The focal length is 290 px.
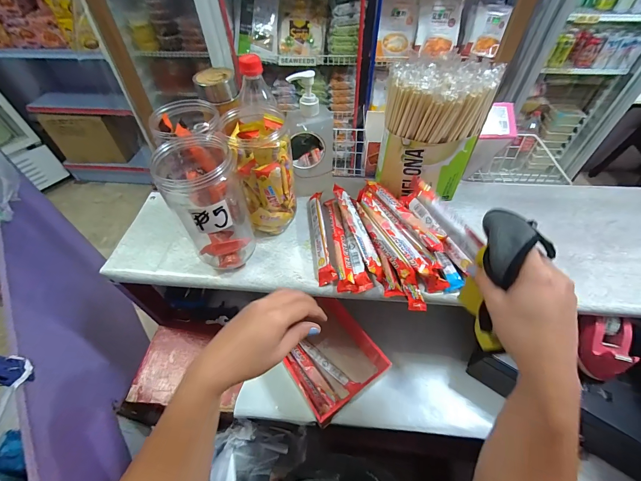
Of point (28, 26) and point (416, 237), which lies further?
point (28, 26)

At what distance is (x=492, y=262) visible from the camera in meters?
0.279

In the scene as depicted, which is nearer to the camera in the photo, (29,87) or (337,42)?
(337,42)

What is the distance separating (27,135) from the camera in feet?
5.852

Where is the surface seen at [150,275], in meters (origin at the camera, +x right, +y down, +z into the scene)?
(-0.269, 0.055, 0.460)

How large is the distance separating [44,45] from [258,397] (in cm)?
209.3

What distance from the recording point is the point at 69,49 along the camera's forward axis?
1.622 m

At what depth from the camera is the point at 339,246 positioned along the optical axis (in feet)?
1.515

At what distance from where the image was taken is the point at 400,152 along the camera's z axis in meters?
0.460

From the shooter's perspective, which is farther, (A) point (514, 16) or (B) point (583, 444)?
(A) point (514, 16)

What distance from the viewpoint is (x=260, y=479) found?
2.220 ft

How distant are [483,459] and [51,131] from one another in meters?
2.443

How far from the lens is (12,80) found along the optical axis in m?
1.629

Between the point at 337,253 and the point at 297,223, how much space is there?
0.105 m

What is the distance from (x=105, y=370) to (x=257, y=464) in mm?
372

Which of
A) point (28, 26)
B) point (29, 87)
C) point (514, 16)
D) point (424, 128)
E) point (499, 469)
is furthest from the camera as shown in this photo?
point (29, 87)

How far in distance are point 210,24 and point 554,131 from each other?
1.704 meters

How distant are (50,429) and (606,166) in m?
2.785

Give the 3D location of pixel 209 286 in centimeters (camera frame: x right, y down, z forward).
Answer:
(-17.2, 7.1, 45.3)

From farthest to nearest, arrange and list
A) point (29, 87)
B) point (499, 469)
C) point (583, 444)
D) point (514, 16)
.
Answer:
point (29, 87) → point (514, 16) → point (583, 444) → point (499, 469)

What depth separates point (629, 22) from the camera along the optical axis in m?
1.142

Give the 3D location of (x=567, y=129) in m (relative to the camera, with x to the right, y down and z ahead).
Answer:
(1.247, -0.560, 1.472)

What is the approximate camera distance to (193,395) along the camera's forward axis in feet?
0.923
